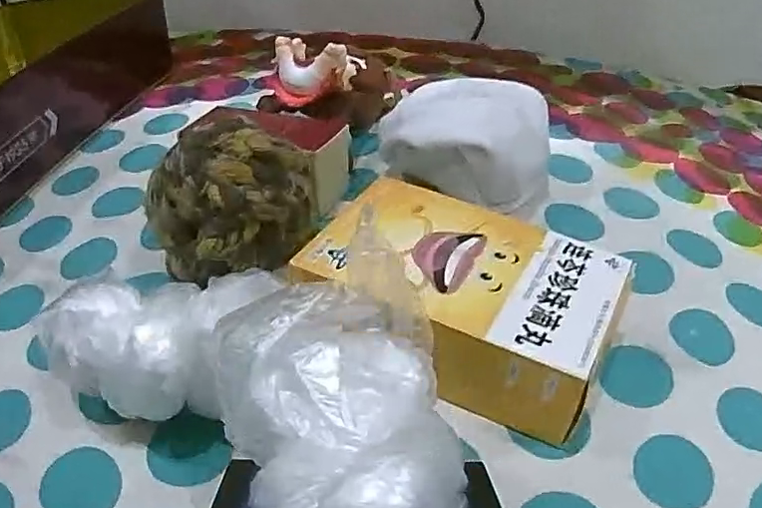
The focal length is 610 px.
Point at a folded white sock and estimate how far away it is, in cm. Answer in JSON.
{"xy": [469, 140], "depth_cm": 20.1}
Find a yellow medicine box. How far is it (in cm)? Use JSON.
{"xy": [489, 304], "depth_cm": 15.2}
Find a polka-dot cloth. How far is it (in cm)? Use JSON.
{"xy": [758, 464], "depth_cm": 14.6}
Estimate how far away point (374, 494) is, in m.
0.10
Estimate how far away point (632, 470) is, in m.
0.15
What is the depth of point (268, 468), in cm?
10.6
